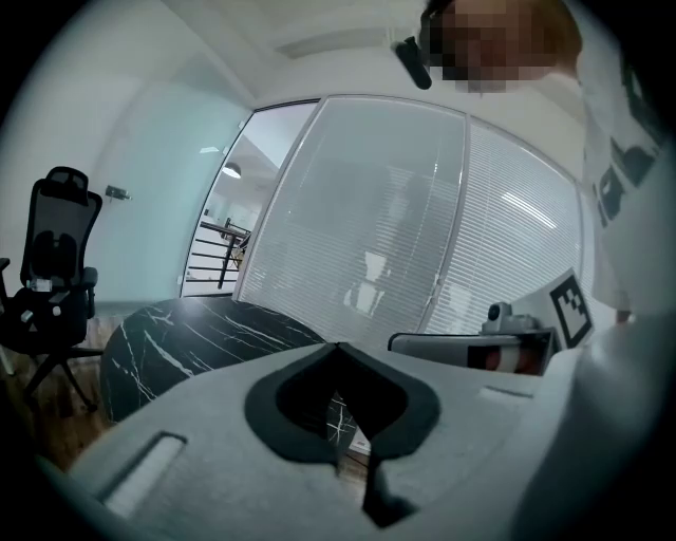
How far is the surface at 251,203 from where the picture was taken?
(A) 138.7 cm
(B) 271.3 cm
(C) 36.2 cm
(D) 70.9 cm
(B)
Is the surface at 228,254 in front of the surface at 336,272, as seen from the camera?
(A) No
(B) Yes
(A)
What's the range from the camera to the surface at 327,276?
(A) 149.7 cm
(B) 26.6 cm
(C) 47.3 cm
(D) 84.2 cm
(D)
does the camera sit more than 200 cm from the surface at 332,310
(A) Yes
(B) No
(B)
